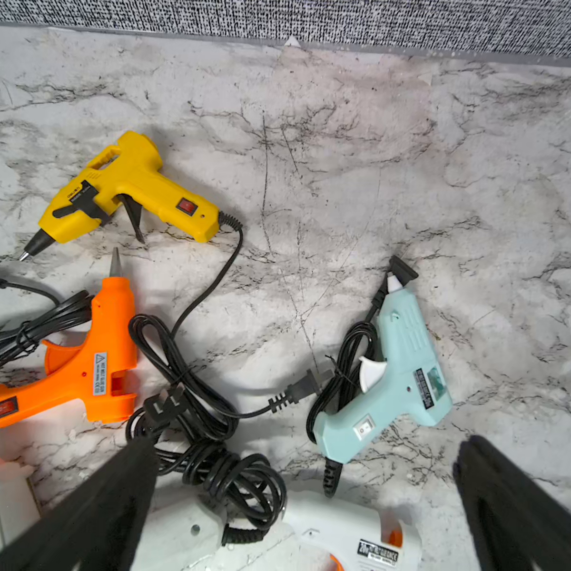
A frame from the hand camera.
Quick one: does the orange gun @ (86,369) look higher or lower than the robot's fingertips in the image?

higher

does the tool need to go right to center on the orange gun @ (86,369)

no

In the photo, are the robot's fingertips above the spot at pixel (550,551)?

yes

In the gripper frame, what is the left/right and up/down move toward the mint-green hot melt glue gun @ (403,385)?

7.1 centimeters to the right; 9.0 centimeters down

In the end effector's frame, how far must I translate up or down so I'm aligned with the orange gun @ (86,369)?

7.6 centimeters down

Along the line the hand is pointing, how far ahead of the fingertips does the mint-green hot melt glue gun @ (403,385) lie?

around 12.2 centimeters

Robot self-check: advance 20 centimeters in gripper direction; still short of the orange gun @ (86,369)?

no

